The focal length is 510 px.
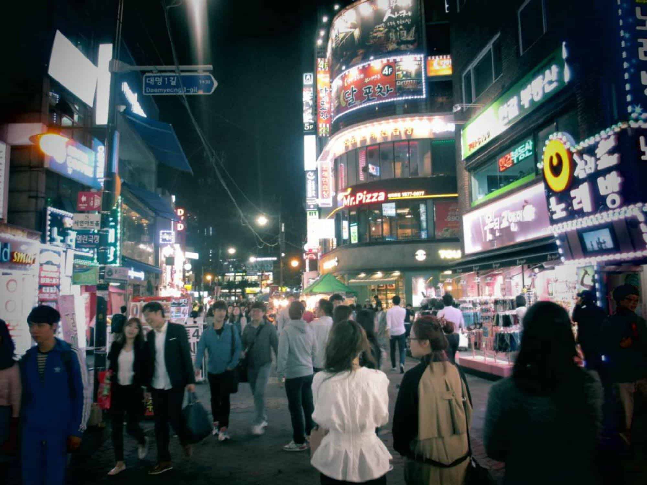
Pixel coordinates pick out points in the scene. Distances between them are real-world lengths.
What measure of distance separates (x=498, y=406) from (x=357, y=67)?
3333 cm

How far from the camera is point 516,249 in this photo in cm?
1425

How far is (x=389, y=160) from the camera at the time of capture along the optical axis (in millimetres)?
33156

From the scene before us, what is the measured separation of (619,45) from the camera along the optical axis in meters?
8.93

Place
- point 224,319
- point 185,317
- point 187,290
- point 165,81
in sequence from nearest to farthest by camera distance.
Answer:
point 224,319 < point 165,81 < point 185,317 < point 187,290

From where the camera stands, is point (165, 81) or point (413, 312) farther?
point (413, 312)

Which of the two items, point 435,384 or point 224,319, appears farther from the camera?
point 224,319

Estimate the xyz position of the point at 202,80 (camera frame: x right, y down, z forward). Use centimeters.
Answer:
(-260, -348, 1092)

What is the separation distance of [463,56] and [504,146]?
210 inches

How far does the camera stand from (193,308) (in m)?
19.5

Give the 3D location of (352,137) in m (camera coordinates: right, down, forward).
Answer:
(2.00, -7.20, 34.75)

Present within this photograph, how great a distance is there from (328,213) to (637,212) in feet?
122

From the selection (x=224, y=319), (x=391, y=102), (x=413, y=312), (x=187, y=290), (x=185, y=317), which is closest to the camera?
(x=224, y=319)

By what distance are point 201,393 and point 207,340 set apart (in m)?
4.04

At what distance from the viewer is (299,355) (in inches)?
287

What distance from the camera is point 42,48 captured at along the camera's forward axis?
1450 cm

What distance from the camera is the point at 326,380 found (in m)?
3.50

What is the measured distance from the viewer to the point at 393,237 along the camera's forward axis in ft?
108

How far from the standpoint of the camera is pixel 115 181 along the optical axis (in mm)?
11664

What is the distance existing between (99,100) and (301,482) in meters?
15.9

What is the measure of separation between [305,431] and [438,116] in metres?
27.4

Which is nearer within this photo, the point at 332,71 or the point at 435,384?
the point at 435,384

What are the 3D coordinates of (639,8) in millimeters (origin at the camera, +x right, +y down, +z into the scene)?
(5398, -4001, 8680)
